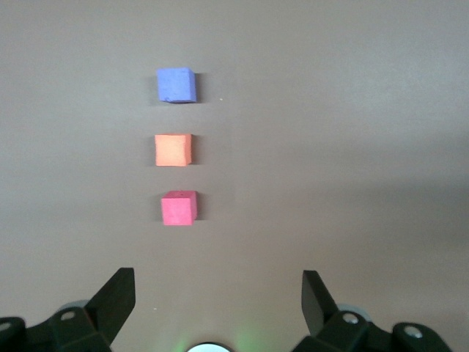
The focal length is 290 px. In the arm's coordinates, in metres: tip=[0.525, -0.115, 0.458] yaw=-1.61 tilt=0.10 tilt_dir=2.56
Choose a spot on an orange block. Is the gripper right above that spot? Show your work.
Orange block: pixel (173, 151)
Going straight down, the gripper lands at: (242, 171)
Gap right in the picture ≈ -0.132 m
Gap up in the picture ≈ 0.051 m
Picture right, in the arm's axes = (cos(yaw), sin(yaw)) = (cos(-1.61), sin(-1.61)) = (-0.039, -0.999)
Picture up, in the arm's axes = (-sin(yaw), cos(yaw)) = (0.999, -0.039)
Move = gap right * picture right + gap up * picture up = -0.132 * (-0.039, -0.999) + 0.051 * (0.999, -0.039) = (0.056, 0.130) m
Goal = tip + move = (0.525, -0.115) + (0.056, 0.130) = (0.581, 0.015) m
Length of the move = sqrt(0.056^2 + 0.130^2) = 0.142 m
Lined up (within 0.02 m)? 0.142 >= 0.02, so no
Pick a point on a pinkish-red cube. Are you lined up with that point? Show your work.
Pinkish-red cube: pixel (179, 208)
Going straight down, the gripper lands at: (242, 171)
Gap right in the picture ≈ -0.128 m
Gap up in the picture ≈ -0.067 m
Picture right, in the arm's axes = (cos(yaw), sin(yaw)) = (cos(-1.61), sin(-1.61)) = (-0.039, -0.999)
Picture up, in the arm's axes = (-sin(yaw), cos(yaw)) = (0.999, -0.039)
Move = gap right * picture right + gap up * picture up = -0.128 * (-0.039, -0.999) + (-0.067) * (0.999, -0.039) = (-0.062, 0.130) m
Goal = tip + move = (0.525, -0.115) + (-0.062, 0.130) = (0.463, 0.015) m
Length of the move = sqrt((-0.062)^2 + 0.130^2) = 0.144 m
Lined up (within 0.02 m)? 0.144 >= 0.02, so no
